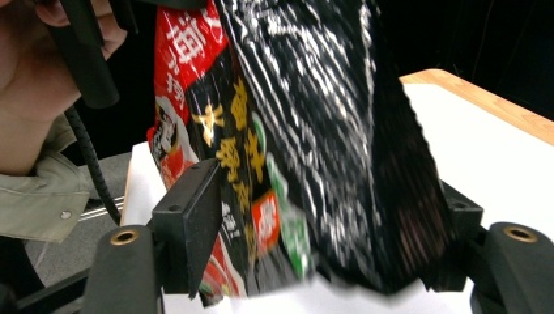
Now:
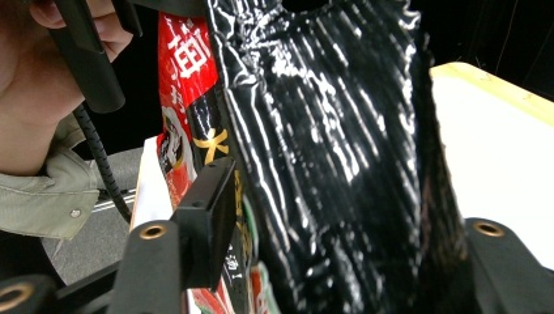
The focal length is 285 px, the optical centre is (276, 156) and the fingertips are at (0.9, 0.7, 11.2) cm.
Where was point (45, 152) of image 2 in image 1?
[37, 152]
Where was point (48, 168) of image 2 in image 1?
[39, 170]
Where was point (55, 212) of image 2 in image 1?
[46, 213]
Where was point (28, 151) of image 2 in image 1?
[23, 149]
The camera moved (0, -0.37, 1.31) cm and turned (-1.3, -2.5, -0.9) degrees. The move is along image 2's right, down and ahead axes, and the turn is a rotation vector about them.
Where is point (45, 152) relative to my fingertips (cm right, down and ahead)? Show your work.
Same point in image 1: (37, 152)
Lens distortion: small
Corrected for the turn = (37, 152) rotated by (1.3, 2.5, 0.9) degrees = (57, 142)
Parallax in x = 57 − 45 = 12 px
Pixels from centre = 57 − 276 = -219 px
Depth = (focal length × move right − pixels from centre × move ahead) ÷ parallax = (285 × 0 − (-219) × 1.31) ÷ 12 = (0 − (-286.89)) ÷ 12 = 286.89 ÷ 12 = 23.9 cm
Right of the camera ≈ -19.6 cm
Down from the camera ≈ -0.4 cm
Offset = (right, down, depth) − fingertips = (-19.6, -0.4, 23.9) − (0.9, 0.7, 11.2) = (-20.5, -1.1, 12.7) cm
Would closing now pinch that exact spot? no
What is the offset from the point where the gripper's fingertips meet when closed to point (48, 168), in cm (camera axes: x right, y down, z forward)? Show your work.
Same point in image 1: (39, 170)
Lens distortion: small
Corrected for the turn = (39, 170) rotated by (1.3, 2.5, 0.9) degrees = (59, 160)
Parallax in x = 59 − 48 = 11 px
Pixels from centre = 59 − 276 = -217 px
Depth = (focal length × move right − pixels from centre × move ahead) ÷ parallax = (285 × 0 − (-217) × 1.31) ÷ 11 = (0 − (-284.27)) ÷ 11 = 284.27 ÷ 11 = 25.8 cm
Right of the camera ≈ -20.8 cm
Down from the camera ≈ 1.0 cm
Offset = (right, down, depth) − fingertips = (-20.8, 1.0, 25.8) − (0.9, 0.7, 11.2) = (-21.7, 0.3, 14.6) cm
Would closing now pinch that exact spot? no
